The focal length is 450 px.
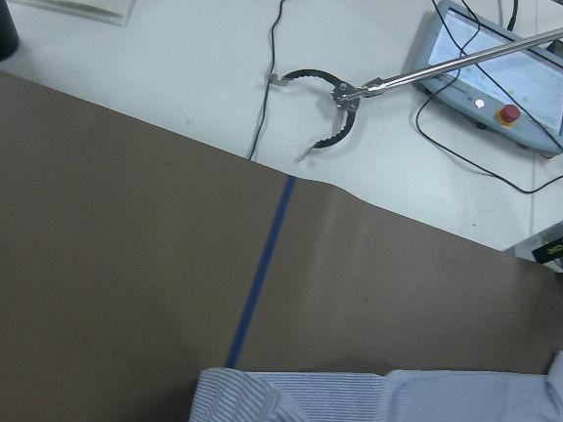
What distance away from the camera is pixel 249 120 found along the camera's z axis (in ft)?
2.208

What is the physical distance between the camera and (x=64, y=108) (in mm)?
495

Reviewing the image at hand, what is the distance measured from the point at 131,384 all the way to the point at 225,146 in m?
0.350

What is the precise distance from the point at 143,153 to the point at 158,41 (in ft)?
0.904

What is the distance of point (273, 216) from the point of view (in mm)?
504

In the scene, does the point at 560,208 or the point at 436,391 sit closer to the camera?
the point at 436,391

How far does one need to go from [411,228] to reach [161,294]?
0.969 ft

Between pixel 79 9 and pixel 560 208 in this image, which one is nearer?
pixel 79 9

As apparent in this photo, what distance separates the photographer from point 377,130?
723mm

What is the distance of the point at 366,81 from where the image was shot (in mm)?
760

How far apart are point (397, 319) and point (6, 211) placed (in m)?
0.412

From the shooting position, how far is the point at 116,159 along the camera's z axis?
0.486m

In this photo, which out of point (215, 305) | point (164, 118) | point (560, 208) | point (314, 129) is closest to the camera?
point (215, 305)

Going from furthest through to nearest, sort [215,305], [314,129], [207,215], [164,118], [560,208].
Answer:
[560,208]
[314,129]
[164,118]
[207,215]
[215,305]

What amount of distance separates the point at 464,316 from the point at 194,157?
355 mm

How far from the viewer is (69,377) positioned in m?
0.395

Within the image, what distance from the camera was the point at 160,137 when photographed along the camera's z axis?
1.672 feet

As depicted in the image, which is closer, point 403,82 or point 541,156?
point 403,82

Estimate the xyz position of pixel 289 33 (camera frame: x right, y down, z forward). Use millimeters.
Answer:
(14, -294, 760)

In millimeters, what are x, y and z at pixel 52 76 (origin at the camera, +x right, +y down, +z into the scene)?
(-313, -184, 625)

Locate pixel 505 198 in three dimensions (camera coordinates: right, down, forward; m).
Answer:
(0.362, -0.020, 0.732)

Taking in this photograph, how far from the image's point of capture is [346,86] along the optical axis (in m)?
0.700

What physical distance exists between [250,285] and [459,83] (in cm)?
52.7
